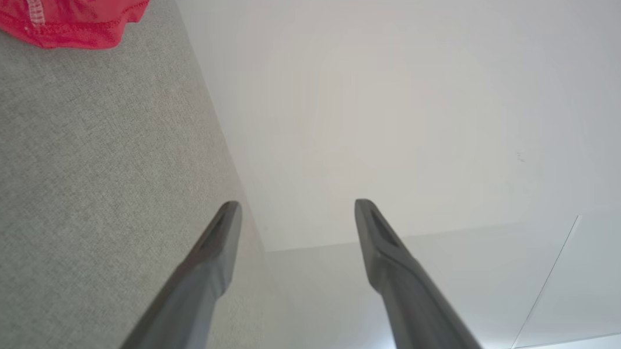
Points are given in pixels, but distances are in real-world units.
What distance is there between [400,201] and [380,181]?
0.091 m

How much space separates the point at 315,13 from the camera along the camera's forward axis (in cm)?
49.5

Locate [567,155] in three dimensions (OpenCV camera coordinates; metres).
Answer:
(0.612, -0.045, 0.677)

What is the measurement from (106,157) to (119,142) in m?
0.017

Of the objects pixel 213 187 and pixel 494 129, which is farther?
pixel 494 129

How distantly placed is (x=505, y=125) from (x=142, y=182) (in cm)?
71.4

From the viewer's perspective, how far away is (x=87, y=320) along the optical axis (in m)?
0.155

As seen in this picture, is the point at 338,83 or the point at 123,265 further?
the point at 338,83

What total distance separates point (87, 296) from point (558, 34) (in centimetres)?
77.0

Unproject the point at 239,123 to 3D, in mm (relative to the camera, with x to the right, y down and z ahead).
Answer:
(-158, -115, 631)

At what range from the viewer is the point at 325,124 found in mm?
637

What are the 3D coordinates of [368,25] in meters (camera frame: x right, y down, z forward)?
(0.107, -0.272, 0.512)

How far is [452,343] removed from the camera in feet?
0.186

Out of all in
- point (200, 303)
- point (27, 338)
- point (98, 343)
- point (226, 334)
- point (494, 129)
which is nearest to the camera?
point (200, 303)

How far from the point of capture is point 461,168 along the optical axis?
2.332 ft

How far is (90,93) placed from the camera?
172 mm

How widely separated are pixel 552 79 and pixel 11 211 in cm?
80.5

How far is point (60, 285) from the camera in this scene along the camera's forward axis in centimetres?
14.3

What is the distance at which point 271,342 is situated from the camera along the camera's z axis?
0.488 meters

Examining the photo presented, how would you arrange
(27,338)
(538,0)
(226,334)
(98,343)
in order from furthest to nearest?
1. (538,0)
2. (226,334)
3. (98,343)
4. (27,338)

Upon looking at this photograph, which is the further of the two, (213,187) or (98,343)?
(213,187)

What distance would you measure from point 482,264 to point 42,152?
1.070 meters

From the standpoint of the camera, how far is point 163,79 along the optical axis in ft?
0.844
